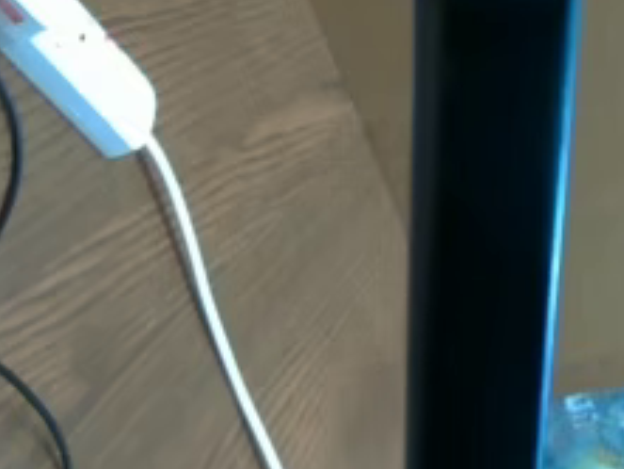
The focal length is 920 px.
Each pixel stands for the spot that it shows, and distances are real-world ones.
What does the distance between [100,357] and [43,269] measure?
6.3 cm

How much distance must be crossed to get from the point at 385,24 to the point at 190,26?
0.284m

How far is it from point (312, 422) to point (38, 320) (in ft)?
0.937

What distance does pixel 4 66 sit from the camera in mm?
562

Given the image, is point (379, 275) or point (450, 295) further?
point (379, 275)

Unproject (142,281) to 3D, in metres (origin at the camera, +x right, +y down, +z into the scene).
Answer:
(-0.108, 0.031, 0.617)

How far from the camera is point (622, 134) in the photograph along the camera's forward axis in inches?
36.42

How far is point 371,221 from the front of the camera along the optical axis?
0.967 meters

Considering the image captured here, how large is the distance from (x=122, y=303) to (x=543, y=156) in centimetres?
55.9

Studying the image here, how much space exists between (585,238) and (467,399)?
96.4 centimetres

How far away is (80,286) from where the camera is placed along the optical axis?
0.567 m

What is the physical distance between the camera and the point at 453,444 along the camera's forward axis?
2.40 inches

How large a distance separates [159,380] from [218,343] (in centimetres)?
7.0

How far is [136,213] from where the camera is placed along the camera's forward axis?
63.1 cm

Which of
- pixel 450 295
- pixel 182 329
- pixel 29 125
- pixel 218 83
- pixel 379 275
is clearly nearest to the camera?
pixel 450 295

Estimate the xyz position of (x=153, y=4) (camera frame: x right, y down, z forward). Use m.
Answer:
(-0.117, -0.174, 0.718)

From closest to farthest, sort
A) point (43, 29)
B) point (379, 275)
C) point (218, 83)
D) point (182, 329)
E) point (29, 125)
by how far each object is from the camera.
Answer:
point (43, 29) < point (29, 125) < point (182, 329) < point (218, 83) < point (379, 275)

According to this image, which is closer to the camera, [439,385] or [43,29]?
[439,385]

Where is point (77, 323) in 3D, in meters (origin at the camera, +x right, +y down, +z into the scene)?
(-0.135, 0.053, 0.556)

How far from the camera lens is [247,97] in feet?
2.643

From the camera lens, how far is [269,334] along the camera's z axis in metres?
0.734

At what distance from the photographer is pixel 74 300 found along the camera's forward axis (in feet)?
1.832

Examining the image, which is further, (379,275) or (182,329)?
(379,275)
